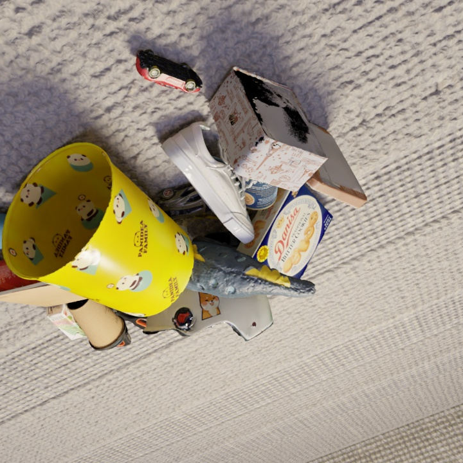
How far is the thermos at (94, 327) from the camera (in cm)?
127.9
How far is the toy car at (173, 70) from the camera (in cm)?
85.9
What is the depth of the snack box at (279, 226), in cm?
115.3
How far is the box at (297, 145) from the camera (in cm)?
93.4
